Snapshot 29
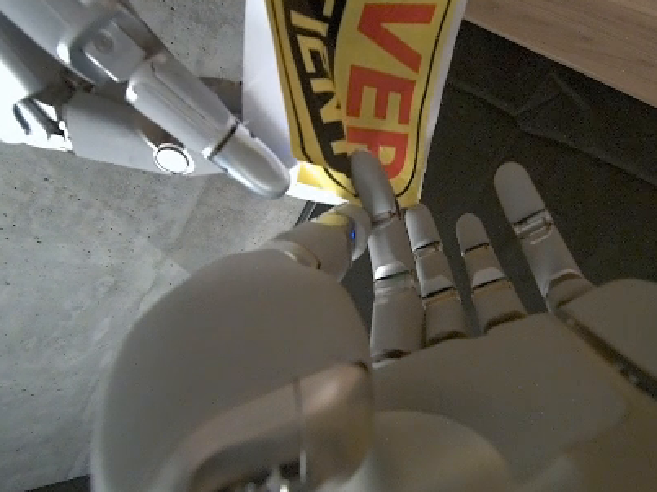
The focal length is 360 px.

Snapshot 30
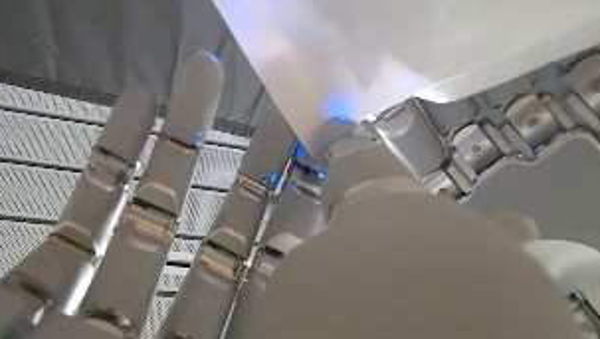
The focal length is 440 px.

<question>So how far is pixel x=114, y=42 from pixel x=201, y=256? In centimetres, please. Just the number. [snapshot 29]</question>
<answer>89.8</answer>
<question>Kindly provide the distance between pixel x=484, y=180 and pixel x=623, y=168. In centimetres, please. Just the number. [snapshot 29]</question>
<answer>20.6</answer>
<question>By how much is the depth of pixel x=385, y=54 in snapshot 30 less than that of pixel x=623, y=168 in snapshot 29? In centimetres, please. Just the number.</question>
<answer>31.2</answer>
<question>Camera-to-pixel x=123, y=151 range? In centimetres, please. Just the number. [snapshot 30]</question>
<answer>12.8</answer>
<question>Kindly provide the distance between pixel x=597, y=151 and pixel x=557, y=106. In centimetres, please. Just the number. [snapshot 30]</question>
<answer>2.2</answer>
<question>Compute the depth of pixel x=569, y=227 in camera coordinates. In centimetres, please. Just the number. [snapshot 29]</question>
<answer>48.0</answer>
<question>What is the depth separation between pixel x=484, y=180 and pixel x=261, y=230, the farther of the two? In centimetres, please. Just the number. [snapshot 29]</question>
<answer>41.7</answer>
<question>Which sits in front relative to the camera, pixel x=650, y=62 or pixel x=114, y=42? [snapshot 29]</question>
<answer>pixel x=114, y=42</answer>
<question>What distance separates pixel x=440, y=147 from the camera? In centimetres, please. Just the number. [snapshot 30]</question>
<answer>20.9</answer>
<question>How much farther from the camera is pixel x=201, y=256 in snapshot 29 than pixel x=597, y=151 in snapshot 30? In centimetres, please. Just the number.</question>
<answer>78.5</answer>
